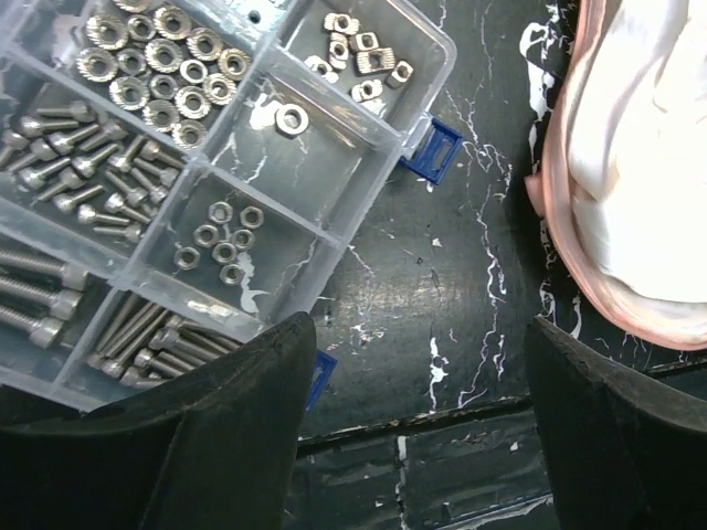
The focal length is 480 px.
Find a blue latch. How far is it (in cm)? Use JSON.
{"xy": [435, 155], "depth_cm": 21.9}
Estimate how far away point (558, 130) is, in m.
0.247
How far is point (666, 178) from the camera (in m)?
0.254
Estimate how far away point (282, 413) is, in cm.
11.7
